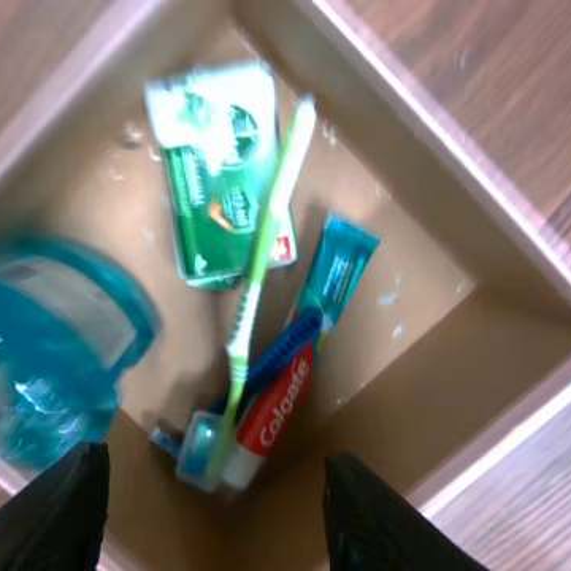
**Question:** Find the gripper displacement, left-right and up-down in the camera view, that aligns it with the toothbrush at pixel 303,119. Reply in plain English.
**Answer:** The horizontal and vertical correction to target the toothbrush at pixel 303,119 is 4.4 cm right and 3.6 cm up.

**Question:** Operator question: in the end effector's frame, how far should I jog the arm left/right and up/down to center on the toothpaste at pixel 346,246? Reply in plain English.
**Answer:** The alignment correction needed for the toothpaste at pixel 346,246 in gripper coordinates is 6.6 cm right and 2.1 cm down.

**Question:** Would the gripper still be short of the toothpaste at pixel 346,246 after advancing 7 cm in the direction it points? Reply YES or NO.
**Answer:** YES

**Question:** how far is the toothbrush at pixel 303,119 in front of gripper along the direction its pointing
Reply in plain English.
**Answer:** The approach-axis offset between the TCP and the toothbrush at pixel 303,119 is 18.6 cm.

